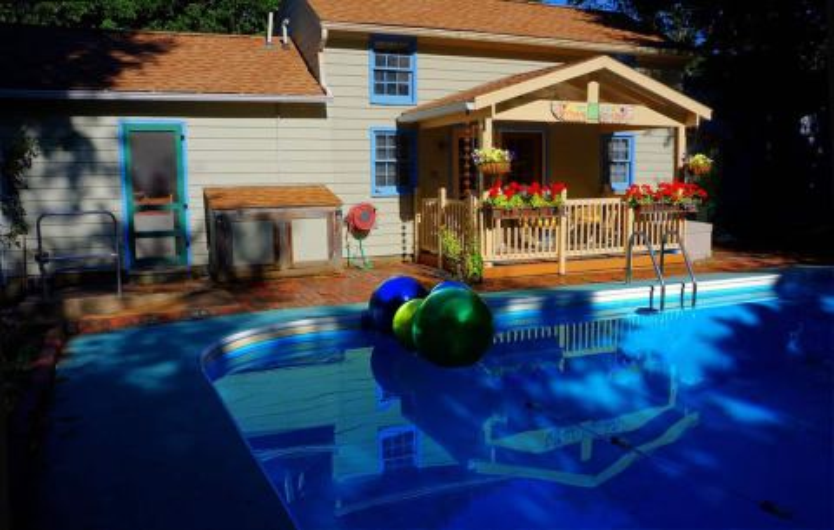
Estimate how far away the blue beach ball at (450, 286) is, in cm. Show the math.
Edge pixels: (431, 290), (469, 286)
True span ≈ 39.0 cm
Span in the image = sqrt((469 - 431)^2 + (290 - 286)^2) = 38 px
Focal length ≈ 710 px
Depth = focal length * true span / span in the image = 710 * 39.0 / 38 = 728.7 cm
